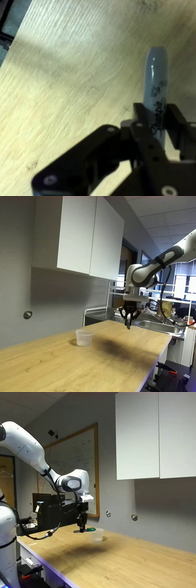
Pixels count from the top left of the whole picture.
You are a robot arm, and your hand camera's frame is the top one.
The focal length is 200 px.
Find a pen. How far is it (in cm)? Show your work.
Location: (156, 71)
Edges: (143, 97), (166, 98)
Apparent span = sqrt((166 - 143)**2 + (98 - 97)**2) = 23 px
Real span ~ 1.8 cm
Distance from the camera = focal length * real span / apparent span = 200 * 1.8 / 23 = 15.7 cm
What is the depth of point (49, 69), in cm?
30.3
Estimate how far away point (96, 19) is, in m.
0.28
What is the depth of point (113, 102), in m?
0.33
